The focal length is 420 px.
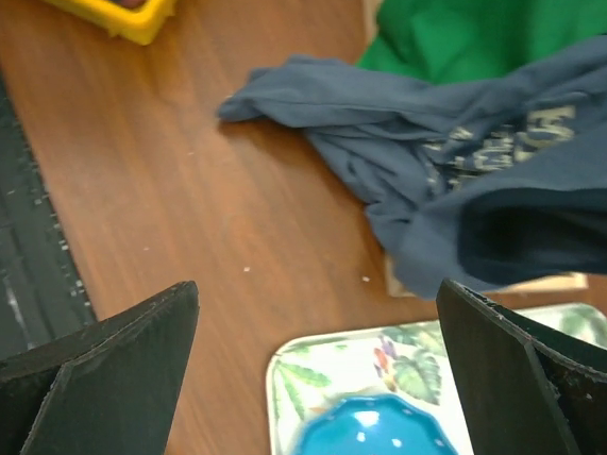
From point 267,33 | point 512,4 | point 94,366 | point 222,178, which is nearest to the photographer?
point 94,366

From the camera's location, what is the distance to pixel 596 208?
23.8cm

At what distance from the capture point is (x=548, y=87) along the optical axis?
39.7cm

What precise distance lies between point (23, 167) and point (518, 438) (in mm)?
520

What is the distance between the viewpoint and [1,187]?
448 mm

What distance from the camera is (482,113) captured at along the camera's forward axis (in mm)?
425

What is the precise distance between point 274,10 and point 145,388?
22.23 inches

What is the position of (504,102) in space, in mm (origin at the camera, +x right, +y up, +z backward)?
(203, 126, -415)

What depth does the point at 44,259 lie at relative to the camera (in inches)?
17.26

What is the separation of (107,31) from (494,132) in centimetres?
46.3

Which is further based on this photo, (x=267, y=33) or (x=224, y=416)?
(x=267, y=33)

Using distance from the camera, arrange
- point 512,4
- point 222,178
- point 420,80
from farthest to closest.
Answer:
point 222,178 > point 420,80 > point 512,4

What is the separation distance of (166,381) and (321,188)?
0.41m

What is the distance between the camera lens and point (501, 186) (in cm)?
32.8

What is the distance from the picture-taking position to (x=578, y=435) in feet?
0.22

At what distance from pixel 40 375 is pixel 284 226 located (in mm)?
425

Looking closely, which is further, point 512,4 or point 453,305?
point 512,4

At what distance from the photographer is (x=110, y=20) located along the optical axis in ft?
1.55

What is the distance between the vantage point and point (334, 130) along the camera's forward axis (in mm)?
468

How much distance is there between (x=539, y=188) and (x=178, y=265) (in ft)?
1.17

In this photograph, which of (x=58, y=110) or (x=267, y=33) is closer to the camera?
(x=58, y=110)

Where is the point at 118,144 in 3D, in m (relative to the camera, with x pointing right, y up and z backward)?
(-0.210, 0.095, -0.484)

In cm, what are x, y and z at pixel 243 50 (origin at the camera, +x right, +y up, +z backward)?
(-7.5, 22.5, -54.1)
